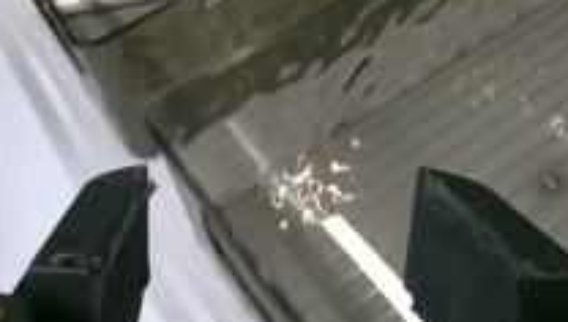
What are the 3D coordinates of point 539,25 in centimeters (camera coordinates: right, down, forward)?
(12.2, -6.5, 30.2)

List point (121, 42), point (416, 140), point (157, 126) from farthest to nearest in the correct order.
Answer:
point (416, 140) > point (121, 42) > point (157, 126)

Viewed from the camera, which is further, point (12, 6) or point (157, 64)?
point (12, 6)

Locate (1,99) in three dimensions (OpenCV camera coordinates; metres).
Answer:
(-0.153, -0.033, 0.306)

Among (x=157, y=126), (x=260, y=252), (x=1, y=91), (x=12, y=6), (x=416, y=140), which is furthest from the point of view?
(x=12, y=6)

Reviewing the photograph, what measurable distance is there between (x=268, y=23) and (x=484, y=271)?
188 mm

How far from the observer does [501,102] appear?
0.275 metres

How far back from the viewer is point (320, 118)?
259 mm

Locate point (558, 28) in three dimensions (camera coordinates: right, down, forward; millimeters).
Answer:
(130, -63, 299)

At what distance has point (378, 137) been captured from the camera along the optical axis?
0.269 m

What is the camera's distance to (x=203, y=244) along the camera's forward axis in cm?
24.5

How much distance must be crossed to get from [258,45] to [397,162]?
0.089 m

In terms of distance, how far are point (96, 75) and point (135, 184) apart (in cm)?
15.3

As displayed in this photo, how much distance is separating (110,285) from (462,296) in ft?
0.168

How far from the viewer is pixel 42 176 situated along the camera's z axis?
0.898ft

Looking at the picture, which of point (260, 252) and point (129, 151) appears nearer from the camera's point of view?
point (260, 252)

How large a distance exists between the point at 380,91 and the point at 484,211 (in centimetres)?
18.7

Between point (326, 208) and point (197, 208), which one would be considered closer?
point (197, 208)

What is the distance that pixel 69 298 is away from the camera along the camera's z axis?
64mm

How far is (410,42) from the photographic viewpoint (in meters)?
0.261

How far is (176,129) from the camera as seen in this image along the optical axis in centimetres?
20.5

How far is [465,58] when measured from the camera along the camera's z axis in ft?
0.962

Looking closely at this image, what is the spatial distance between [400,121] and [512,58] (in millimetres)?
65
